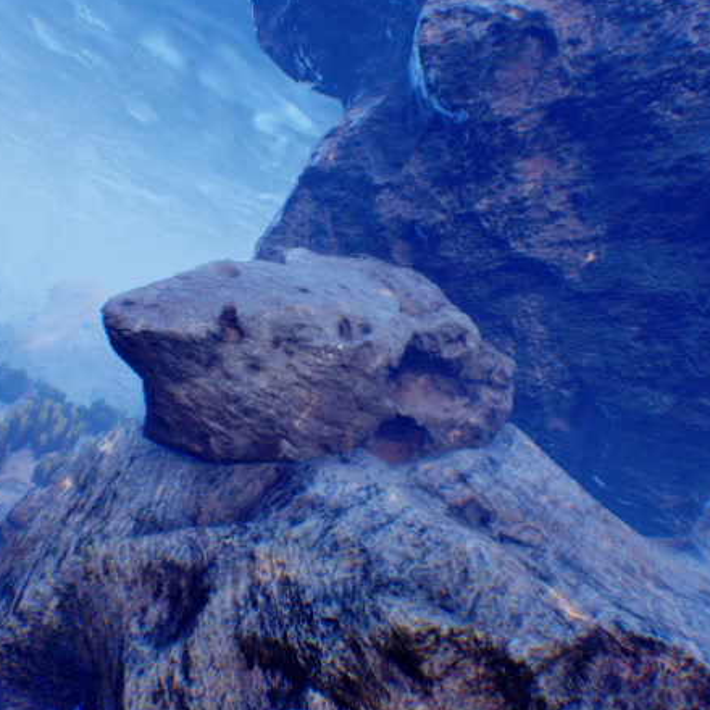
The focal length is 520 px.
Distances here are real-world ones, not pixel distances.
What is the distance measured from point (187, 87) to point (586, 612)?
19633 millimetres

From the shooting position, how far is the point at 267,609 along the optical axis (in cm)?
269

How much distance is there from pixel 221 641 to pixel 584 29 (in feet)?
19.3

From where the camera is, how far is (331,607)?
103 inches

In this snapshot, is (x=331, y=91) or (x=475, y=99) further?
(x=331, y=91)

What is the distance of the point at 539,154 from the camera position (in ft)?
17.6

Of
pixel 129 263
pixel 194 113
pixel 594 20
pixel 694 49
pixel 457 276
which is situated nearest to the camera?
pixel 694 49

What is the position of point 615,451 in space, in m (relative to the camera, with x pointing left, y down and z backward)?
(-3.12, 1.12, -6.72)

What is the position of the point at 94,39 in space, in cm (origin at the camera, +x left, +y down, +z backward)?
(893, -1081, -1596)

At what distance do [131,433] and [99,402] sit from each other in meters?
7.30

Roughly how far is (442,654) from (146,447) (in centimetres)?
274

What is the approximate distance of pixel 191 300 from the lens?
13.1 ft

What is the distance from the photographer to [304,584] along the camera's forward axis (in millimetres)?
2726

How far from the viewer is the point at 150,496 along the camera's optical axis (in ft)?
11.9

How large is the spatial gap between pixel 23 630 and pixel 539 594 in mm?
2903

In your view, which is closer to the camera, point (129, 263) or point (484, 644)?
point (484, 644)

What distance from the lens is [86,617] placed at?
10.2 ft

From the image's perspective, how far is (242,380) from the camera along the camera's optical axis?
4.09 metres

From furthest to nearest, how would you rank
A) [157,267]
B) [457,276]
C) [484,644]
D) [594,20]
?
[157,267], [457,276], [594,20], [484,644]

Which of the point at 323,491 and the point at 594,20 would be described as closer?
the point at 323,491

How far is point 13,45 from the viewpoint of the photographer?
17944mm

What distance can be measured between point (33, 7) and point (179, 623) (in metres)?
20.1

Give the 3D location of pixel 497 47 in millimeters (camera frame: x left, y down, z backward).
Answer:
(-1355, -2948, -4783)
